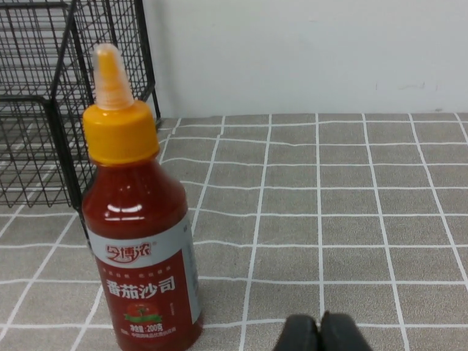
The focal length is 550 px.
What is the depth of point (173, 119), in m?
0.585
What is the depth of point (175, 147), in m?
0.536
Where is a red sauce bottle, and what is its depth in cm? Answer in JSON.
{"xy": [135, 209], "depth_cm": 27.3}
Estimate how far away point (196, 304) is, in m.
0.328
